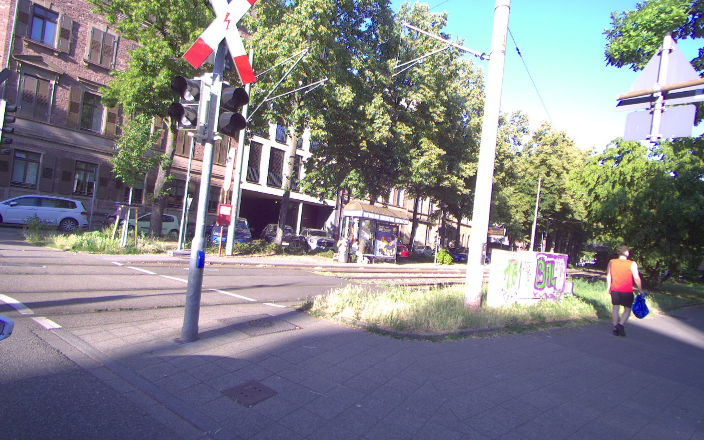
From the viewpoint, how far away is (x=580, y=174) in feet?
79.8

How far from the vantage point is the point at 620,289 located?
761cm

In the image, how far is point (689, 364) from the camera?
5.97m

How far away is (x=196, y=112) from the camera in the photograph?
404cm

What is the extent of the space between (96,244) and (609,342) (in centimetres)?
1346

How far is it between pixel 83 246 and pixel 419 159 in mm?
15389

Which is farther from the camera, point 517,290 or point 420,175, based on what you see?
point 420,175

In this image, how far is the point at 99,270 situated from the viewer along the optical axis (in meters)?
8.04

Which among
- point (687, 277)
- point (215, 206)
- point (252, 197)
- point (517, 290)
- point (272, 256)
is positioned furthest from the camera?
point (687, 277)

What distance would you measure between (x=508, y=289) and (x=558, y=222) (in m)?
46.4

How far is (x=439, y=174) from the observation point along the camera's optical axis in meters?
21.5

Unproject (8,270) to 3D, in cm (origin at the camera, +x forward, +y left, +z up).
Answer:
(703, 670, -75)

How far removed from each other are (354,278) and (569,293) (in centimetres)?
661

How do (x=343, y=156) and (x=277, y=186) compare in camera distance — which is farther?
(x=277, y=186)

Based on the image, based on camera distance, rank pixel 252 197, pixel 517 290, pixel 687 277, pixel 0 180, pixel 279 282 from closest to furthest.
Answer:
pixel 517 290
pixel 279 282
pixel 0 180
pixel 252 197
pixel 687 277

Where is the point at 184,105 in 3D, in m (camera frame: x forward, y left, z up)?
(3.81, 1.78, 1.26)

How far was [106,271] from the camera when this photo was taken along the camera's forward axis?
8127mm

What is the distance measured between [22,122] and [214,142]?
22950 mm

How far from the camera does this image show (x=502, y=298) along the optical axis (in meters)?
7.75

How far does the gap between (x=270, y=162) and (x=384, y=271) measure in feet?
60.2

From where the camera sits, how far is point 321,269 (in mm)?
14269

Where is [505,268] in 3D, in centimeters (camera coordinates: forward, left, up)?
(783, -329, -82)
